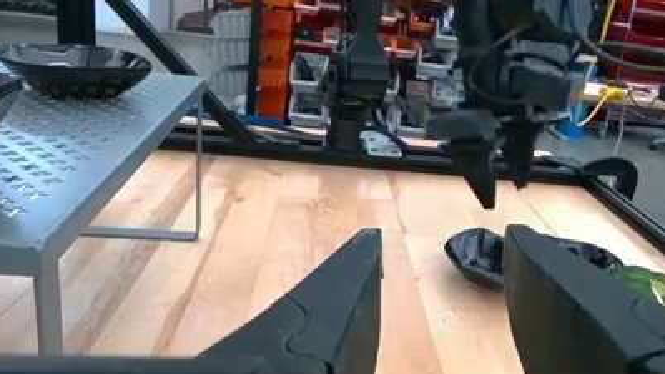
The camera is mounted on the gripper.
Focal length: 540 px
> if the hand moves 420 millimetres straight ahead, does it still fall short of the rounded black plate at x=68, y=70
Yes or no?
no
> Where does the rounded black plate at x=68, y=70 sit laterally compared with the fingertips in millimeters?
left 222 millimetres
